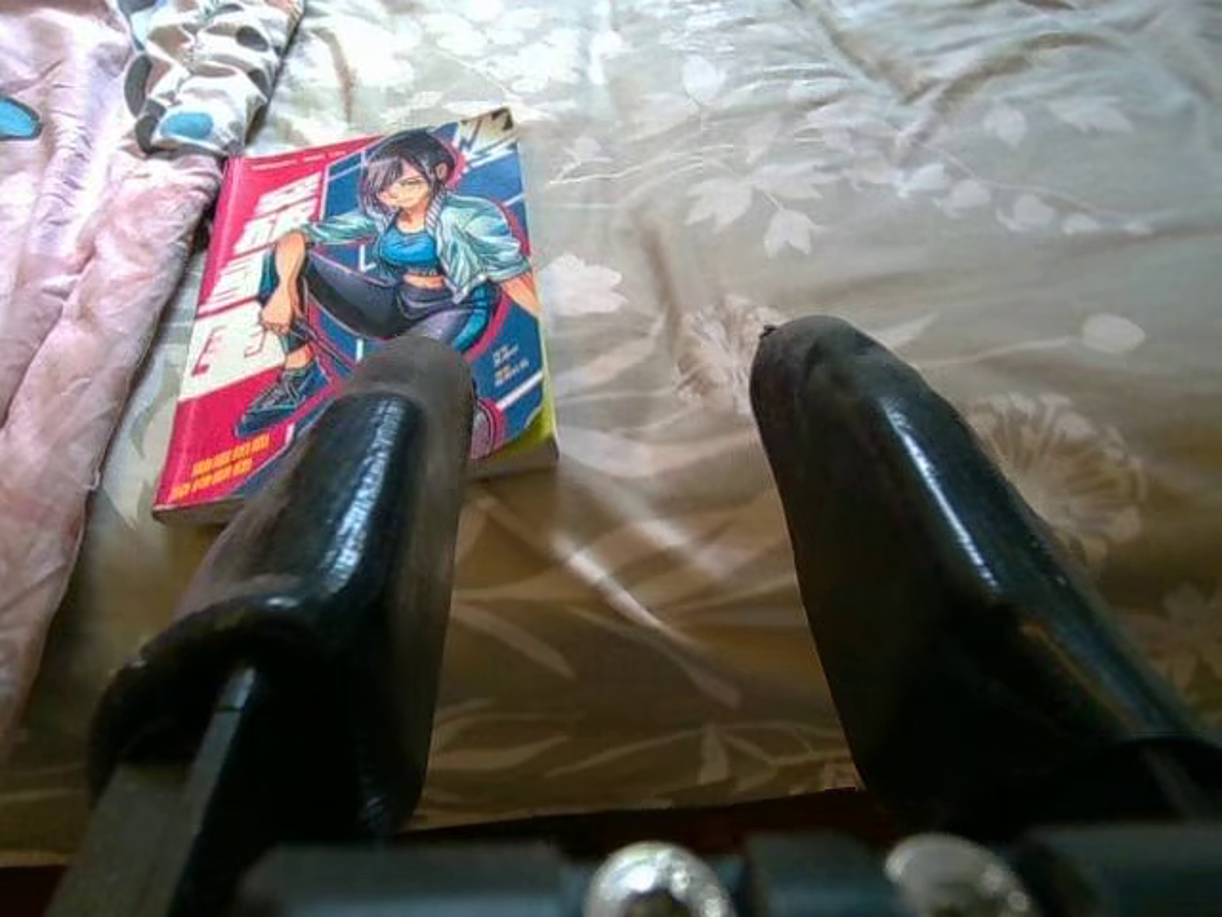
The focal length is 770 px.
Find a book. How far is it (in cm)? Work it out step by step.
Location: (350, 247)
Edges: (191, 343), (534, 286)
Size in the image = √((534 - 191)² + (343 - 286)²) = 348 px
Physical size ≈ 14.2 cm
Distance from the camera = focal length · physical size / size in the image = 770 · 14.2 / 348 = 31.4 cm
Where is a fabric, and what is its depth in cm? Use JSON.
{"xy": [982, 182], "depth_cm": 35.4}
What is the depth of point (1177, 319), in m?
0.298
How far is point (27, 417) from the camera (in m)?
0.287
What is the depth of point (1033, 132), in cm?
37.4
